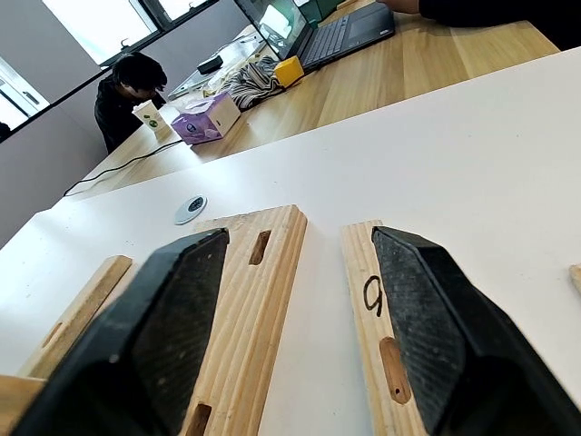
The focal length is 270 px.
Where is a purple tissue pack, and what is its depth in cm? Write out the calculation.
Location: (204, 120)
Opposite edges: (173, 128), (238, 111)
Apparent size = √((238 - 173)² + (128 - 111)²) = 67 px
True size ≈ 14.8 cm
Depth = focal length × true size / apparent size = 270 × 14.8 / 67 = 59.6 cm
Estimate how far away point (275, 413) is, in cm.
16.8
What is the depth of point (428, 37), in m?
0.460
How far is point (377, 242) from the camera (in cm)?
10.1
